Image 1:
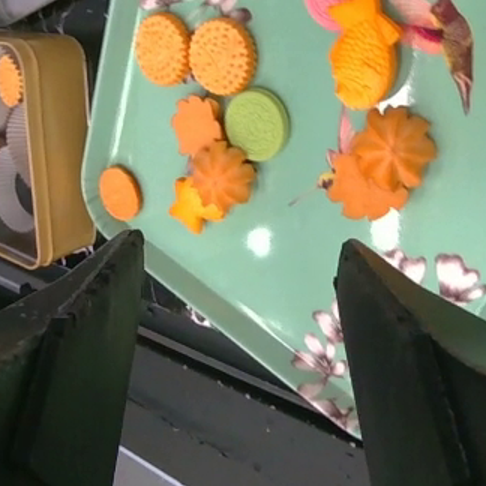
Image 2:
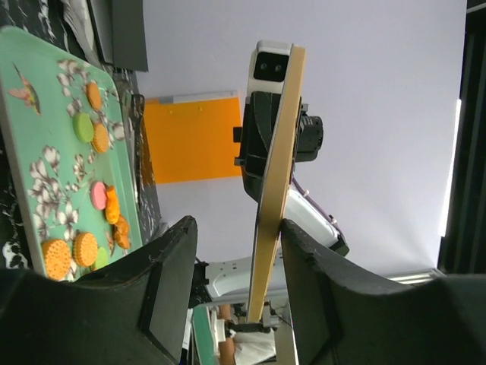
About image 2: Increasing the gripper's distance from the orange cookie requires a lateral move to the right.
